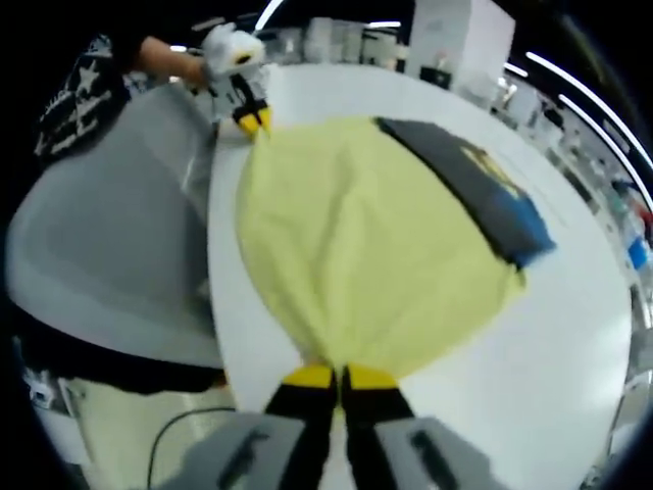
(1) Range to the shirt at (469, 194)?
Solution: Maybe 21.4 centimeters.
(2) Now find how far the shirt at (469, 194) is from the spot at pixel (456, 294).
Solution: Roughly 14.6 centimeters in a straight line.
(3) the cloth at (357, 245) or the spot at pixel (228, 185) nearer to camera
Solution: The closer one is the cloth at (357, 245).
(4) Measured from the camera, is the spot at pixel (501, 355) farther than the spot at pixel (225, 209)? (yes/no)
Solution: no
